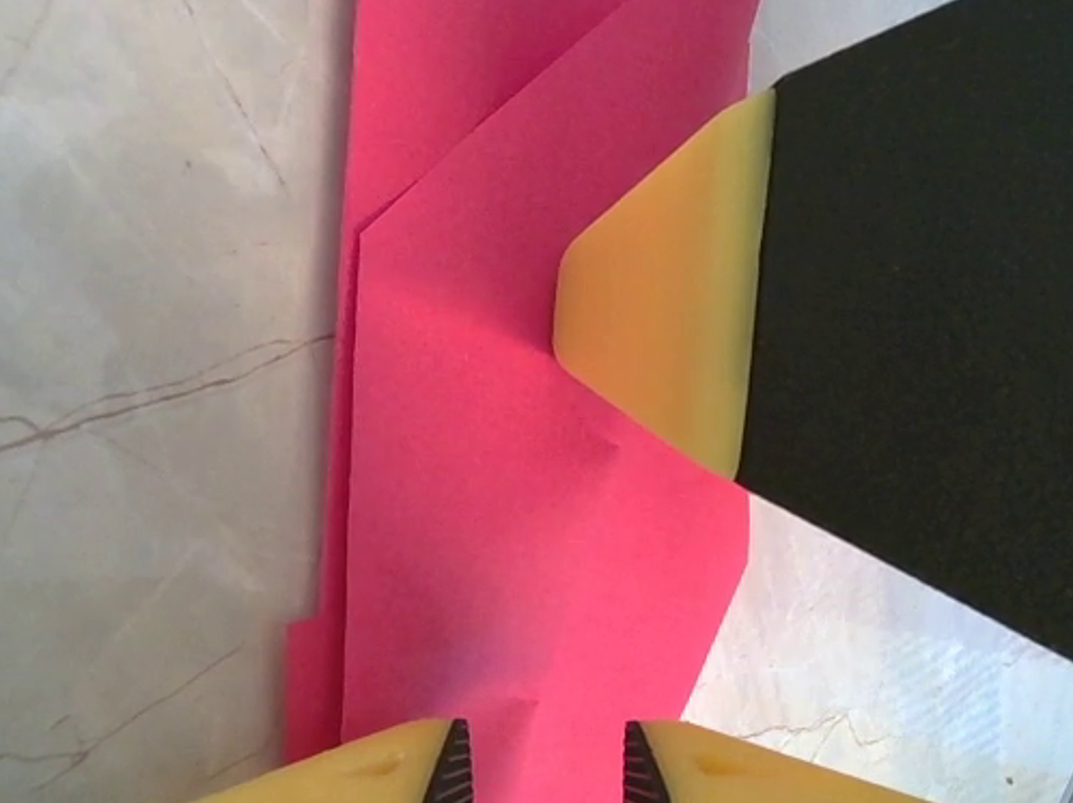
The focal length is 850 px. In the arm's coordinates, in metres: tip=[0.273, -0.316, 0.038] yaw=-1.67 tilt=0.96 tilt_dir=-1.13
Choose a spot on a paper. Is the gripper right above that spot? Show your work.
Paper: pixel (535, 567)
Where the gripper would land: (433, 725)
Error right in the picture ≈ 0.016 m
Error up in the picture ≈ 0.018 m
Picture right, in the arm's axes = (cos(yaw), sin(yaw)) = (cos(-1.67), sin(-1.67)) = (-0.099, -0.995)
Picture up, in the arm's axes = (-sin(yaw), cos(yaw)) = (0.995, -0.099)
Move = error right × picture right + error up × picture up = 0.016 × (-0.099, -0.995) + 0.018 × (0.995, -0.099) = (0.016, -0.018) m
Target = tip + move = (0.273, -0.316) + (0.016, -0.018) = (0.289, -0.334) m
Distance to move = √(0.016² + (-0.018)²) = 0.024 m
Lined up (within 0.02 m)? 0.024 ≥ 0.02, so no
